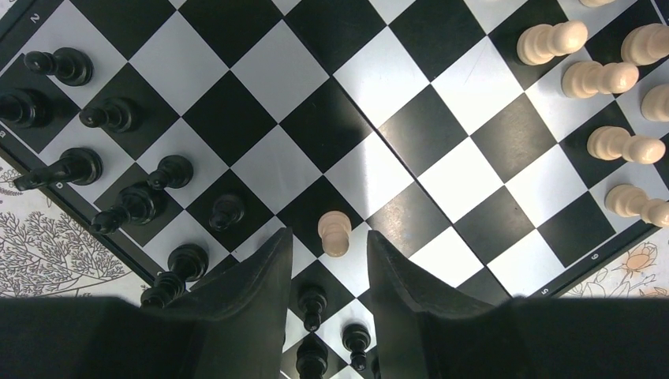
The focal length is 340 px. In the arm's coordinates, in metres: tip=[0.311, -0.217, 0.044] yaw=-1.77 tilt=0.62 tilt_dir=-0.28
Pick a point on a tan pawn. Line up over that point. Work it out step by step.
Tan pawn: pixel (547, 41)
Where the gripper would land: (331, 235)
Gap right in the image: about 0.087 m
Gap up in the image: about 0.080 m
Image right, in the arm's axes = (cos(yaw), sin(yaw)) = (cos(-1.77), sin(-1.77)) = (-0.198, -0.980)
Image up, in the arm's axes = (-sin(yaw), cos(yaw)) = (0.980, -0.198)
Move = gap right * image right + gap up * image up = 0.087 * (-0.198, -0.980) + 0.080 * (0.980, -0.198) = (0.061, -0.101) m
New position = tip + move = (0.311, -0.217) + (0.061, -0.101) = (0.372, -0.318) m
Distance to move = sqrt(0.061^2 + (-0.101)^2) = 0.118 m
Lined up before the move (within 0.02 m)? 0.118 >= 0.02, so no
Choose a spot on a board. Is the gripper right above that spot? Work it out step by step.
Board: pixel (363, 108)
Where the gripper would land: (331, 235)
Gap right in the image: about 0.016 m
Gap up in the image: about 0.053 m
Image right, in the arm's axes = (cos(yaw), sin(yaw)) = (cos(-1.77), sin(-1.77)) = (-0.198, -0.980)
Image up, in the arm's axes = (-sin(yaw), cos(yaw)) = (0.980, -0.198)
Move = gap right * image right + gap up * image up = 0.016 * (-0.198, -0.980) + 0.053 * (0.980, -0.198) = (0.049, -0.026) m
New position = tip + move = (0.311, -0.217) + (0.049, -0.026) = (0.360, -0.243) m
Distance to move = sqrt(0.049^2 + (-0.026)^2) = 0.055 m
Lined up (within 0.02 m)? 0.055 >= 0.02, so no
